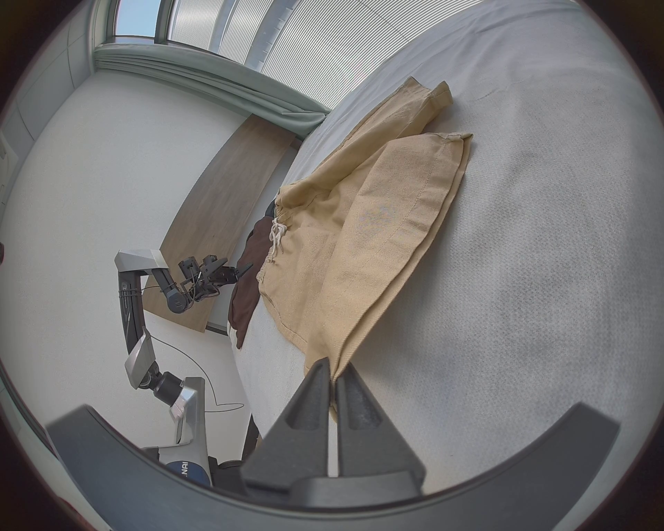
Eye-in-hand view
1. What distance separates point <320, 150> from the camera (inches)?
22.0
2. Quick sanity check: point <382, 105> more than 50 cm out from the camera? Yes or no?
No.
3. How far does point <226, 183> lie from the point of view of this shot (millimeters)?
935
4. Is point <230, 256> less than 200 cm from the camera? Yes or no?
Yes.
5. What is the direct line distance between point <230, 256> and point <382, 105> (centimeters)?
95.7
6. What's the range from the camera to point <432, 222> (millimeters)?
102
